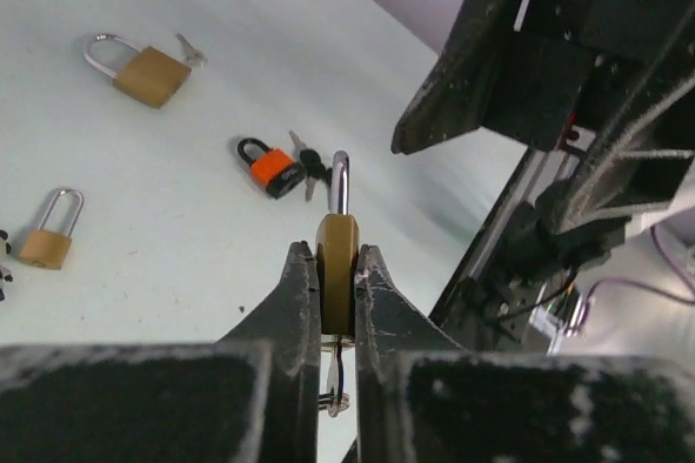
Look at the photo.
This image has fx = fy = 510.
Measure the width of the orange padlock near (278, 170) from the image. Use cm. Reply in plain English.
The width across the orange padlock near (278, 170) works out to 4.1cm.
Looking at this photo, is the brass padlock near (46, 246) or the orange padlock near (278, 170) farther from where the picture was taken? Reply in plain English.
From the camera's viewpoint, the farther of the brass padlock near (46, 246) and the orange padlock near (278, 170) is the orange padlock.
